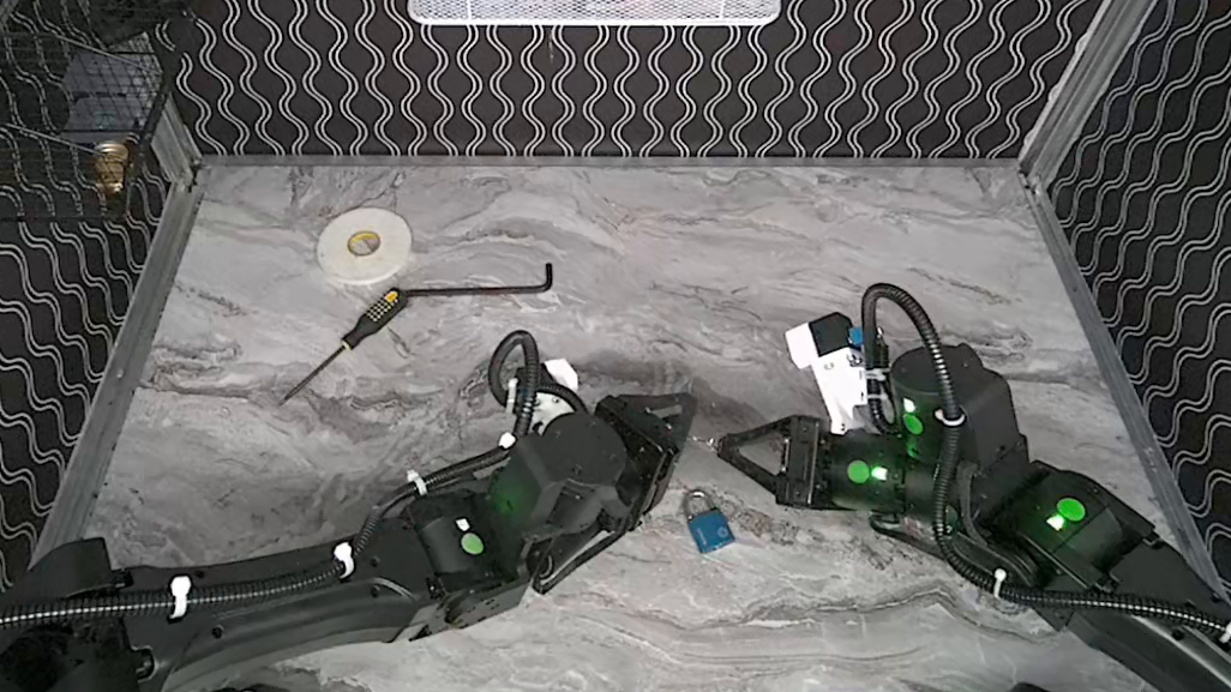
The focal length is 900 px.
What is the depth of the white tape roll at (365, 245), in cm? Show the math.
Opposite edges: (318, 245), (412, 245)
Actual size ~ 11.8 cm
Size in pixels = 412 - 318 = 94 px
Depth = focal length * actual size / size in pixels = 900 * 11.8 / 94 = 113.0 cm
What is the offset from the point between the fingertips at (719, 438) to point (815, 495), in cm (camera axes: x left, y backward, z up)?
-5.3, 9.1, -2.3
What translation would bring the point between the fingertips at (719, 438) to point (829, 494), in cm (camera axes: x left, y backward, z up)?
-6.6, 8.2, -2.4
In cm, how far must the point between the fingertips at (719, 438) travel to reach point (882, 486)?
14.5
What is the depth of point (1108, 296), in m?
1.092
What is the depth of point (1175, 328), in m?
0.977
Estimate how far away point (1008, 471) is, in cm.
57.0
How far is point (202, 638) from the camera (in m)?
0.455
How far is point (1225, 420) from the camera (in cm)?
90.3
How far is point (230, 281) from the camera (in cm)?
109.8
